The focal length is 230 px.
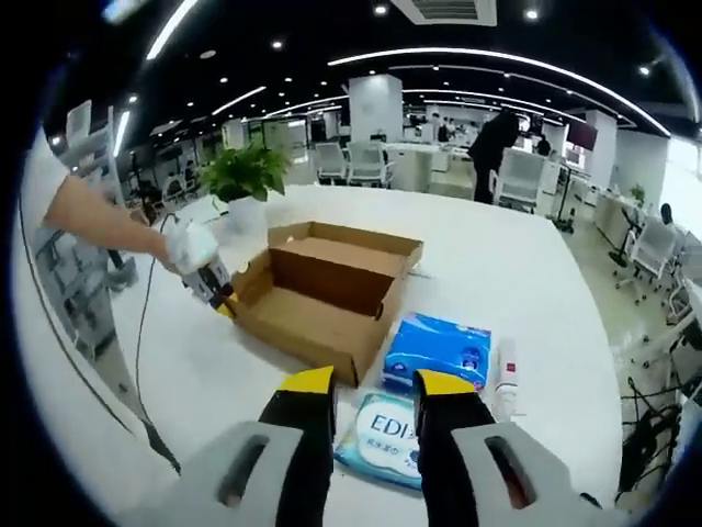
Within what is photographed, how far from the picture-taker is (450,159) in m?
4.298

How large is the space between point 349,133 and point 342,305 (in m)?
6.009

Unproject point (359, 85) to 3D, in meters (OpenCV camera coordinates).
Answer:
(-0.223, -4.467, 4.380)

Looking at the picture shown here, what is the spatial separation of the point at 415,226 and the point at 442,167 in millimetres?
4443

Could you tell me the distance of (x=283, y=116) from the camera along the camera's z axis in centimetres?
520.1

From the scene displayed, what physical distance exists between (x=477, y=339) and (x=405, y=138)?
5.804 meters

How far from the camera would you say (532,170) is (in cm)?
170.6

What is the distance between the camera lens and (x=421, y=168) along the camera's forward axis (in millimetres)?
3229

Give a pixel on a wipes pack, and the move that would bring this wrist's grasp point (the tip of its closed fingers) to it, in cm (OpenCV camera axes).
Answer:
(384, 437), offset (0.5, 11.7, 6.2)

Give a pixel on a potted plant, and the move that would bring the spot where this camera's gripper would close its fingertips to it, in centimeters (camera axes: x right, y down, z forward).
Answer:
[244,176], offset (-43.3, -36.6, 53.5)

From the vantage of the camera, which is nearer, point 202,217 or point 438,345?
point 438,345

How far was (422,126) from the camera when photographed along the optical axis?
4873 millimetres

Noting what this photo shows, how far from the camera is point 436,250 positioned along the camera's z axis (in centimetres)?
59.7

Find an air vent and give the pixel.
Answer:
(444, 10)

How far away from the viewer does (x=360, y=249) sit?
52.0cm

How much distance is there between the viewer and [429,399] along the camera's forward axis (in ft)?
0.261

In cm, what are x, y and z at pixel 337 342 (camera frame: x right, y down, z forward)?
(-5.1, 12.2, 36.6)

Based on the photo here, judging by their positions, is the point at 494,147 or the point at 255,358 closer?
the point at 255,358

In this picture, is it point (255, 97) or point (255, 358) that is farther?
point (255, 97)

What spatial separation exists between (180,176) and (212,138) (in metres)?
1.393
